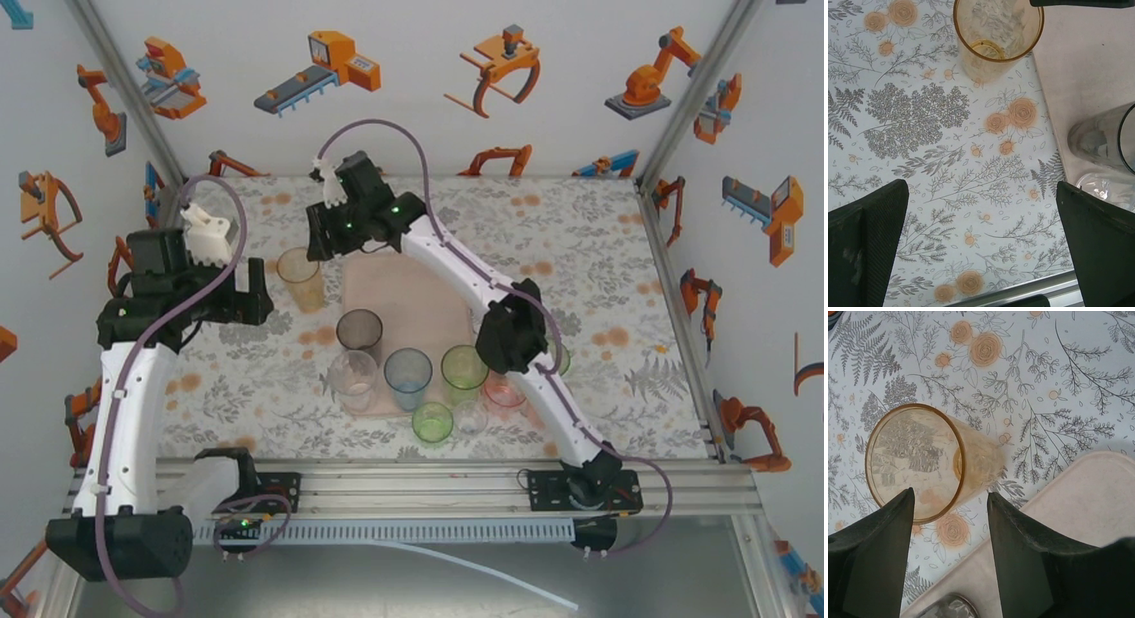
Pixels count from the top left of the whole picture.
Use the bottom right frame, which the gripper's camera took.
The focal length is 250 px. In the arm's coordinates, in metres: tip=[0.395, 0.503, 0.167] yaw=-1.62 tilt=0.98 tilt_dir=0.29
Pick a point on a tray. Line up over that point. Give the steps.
Tray: at (1105, 503)
Where the gripper would land: (960, 493)
Offset right in the picture ≈ 0.093 m
Offset up in the picture ≈ -0.015 m
Picture right, in the arm's axes = (cos(yaw), sin(yaw)) = (cos(-1.62), sin(-1.62)) = (-0.049, -0.999)
Picture up, in the arm's axes = (-sin(yaw), cos(yaw)) = (0.999, -0.049)
Move = offset right × picture right + offset up × picture up = 0.093 × (-0.049, -0.999) + (-0.015) × (0.999, -0.049) = (-0.020, -0.092) m
Goal = tip + move = (0.395, 0.503) + (-0.020, -0.092) = (0.375, 0.411) m
Length of the move = √((-0.020)² + (-0.092)²) = 0.094 m
Lined up before moving (within 0.02 m)? 0.094 ≥ 0.02, so no
